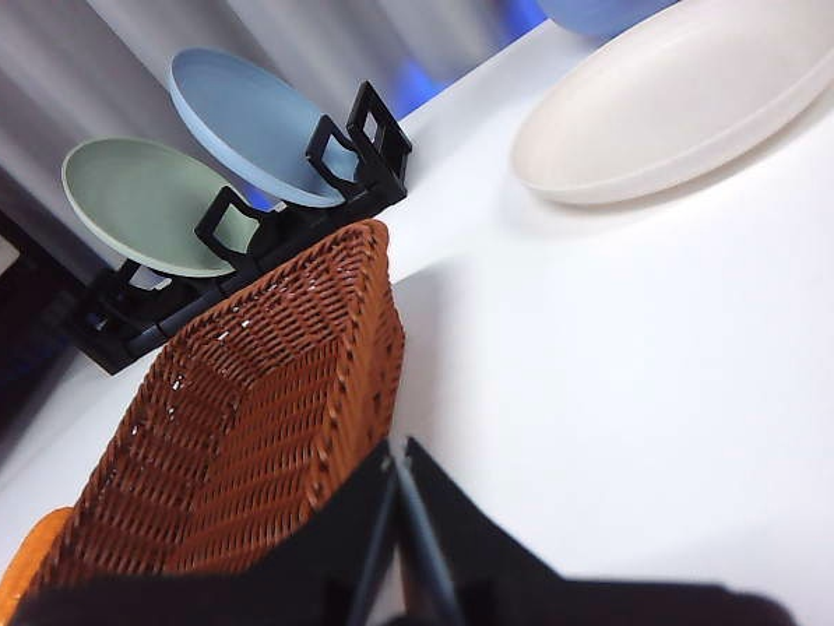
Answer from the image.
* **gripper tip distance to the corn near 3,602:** 34.9 cm
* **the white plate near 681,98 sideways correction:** Right by 17.7 cm
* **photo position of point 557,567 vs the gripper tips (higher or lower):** Lower
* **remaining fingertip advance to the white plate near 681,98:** 31.9 cm
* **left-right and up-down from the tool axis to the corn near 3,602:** Left by 22.5 cm and down by 20.1 cm
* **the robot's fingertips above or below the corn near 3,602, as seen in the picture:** Above
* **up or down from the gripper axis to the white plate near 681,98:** Up
